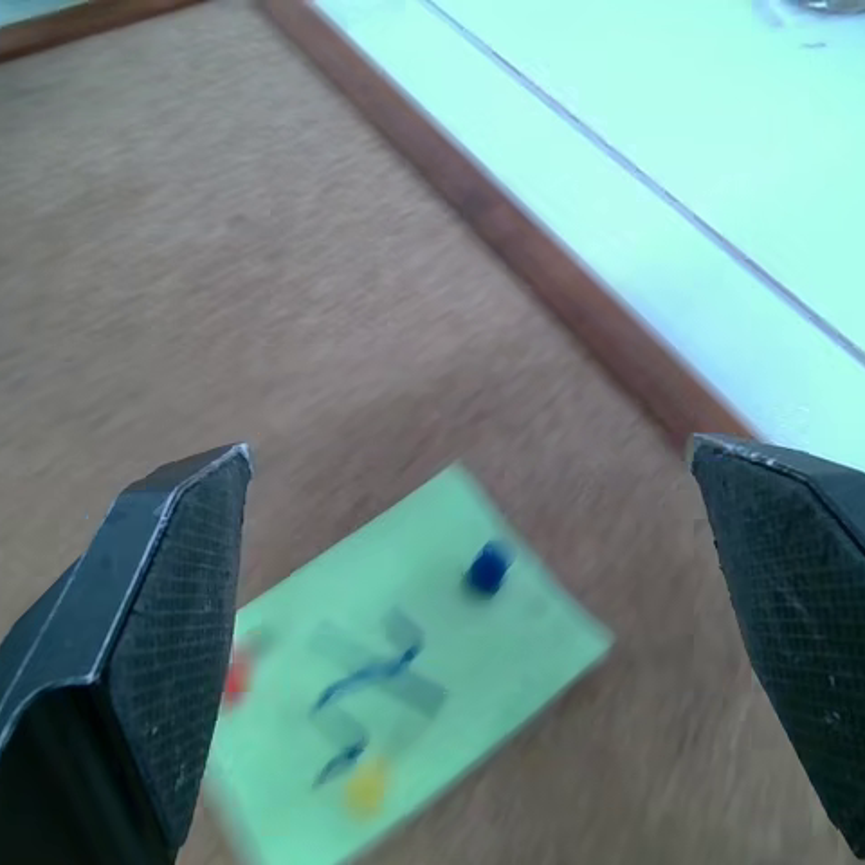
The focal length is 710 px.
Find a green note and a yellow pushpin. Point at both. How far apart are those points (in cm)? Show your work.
Green note: at (507, 649), depth ≈ 14.6 cm
Yellow pushpin: at (366, 784), depth ≈ 13.2 cm
Gap in the image plane ≈ 3.5 cm
Depth gap = 14.6 - 13.2 = 1.4 cm
Total distance = sqrt(gap in the image plane^2 + depth gap^2) = sqrt(3.5^2 + 1.4^2) = 3.8 cm
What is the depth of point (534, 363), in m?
0.185
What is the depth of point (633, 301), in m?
0.205
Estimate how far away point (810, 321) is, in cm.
20.4
